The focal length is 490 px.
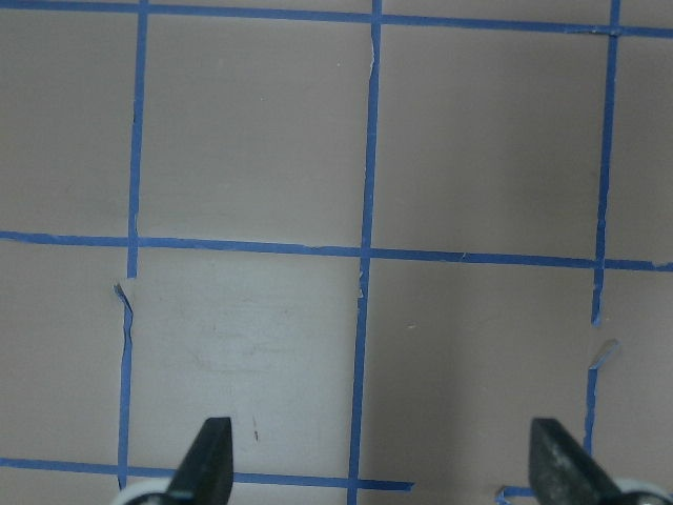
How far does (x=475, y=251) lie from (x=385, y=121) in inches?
6.47

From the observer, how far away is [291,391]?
1.666ft

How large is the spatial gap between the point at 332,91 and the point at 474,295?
10.13 inches

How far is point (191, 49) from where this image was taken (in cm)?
50.4

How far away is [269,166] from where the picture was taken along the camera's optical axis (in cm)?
50.5

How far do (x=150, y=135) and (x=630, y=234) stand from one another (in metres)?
0.51

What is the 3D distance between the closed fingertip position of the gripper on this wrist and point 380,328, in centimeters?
34.7

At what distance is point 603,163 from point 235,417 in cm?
46.4

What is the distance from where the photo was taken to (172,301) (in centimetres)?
50.8

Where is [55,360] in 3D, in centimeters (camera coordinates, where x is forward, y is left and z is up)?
(50.9, 30.0, -11.4)

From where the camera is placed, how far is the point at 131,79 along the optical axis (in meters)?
0.51

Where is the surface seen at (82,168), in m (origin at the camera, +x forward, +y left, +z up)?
(0.506, 0.270, 0.086)

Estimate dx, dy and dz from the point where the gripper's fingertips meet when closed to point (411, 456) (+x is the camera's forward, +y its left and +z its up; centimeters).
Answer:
(34.7, -6.2, -15.5)

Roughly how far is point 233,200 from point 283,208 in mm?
52

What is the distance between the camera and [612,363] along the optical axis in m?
0.50

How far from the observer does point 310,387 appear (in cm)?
50.7

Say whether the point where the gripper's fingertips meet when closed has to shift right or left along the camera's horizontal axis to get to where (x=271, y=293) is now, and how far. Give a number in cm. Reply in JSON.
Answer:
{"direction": "left", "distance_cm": 8.4}

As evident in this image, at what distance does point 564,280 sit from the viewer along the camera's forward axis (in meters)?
0.50

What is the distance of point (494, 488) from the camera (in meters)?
0.51

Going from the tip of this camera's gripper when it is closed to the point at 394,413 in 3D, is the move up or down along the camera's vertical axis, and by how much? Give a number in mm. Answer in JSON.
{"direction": "down", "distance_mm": 111}

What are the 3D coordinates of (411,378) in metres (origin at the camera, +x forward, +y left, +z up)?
(0.506, -0.073, -0.132)

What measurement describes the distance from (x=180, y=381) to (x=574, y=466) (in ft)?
1.50
